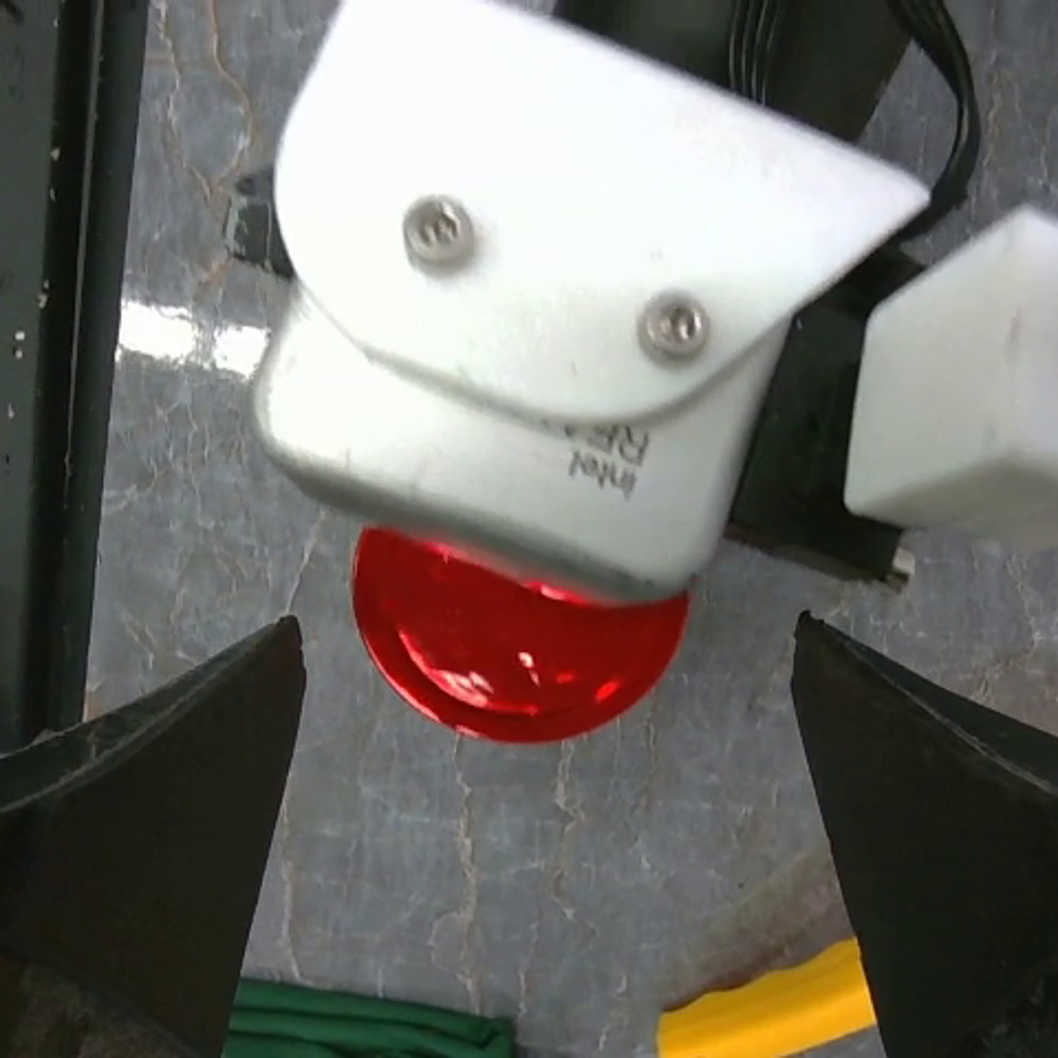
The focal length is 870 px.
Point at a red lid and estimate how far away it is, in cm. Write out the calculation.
Pixel: (501, 660)
Endpoints: (355, 616), (655, 682)
Size in pixels = sqrt((655 - 355)^2 + (682 - 616)^2) = 307 px
Actual size: about 5.7 cm
Depth = focal length * actual size / size in pixels = 870 * 5.7 / 307 = 16.2 cm
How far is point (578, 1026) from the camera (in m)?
0.36
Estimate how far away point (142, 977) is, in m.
0.09
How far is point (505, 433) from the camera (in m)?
0.07
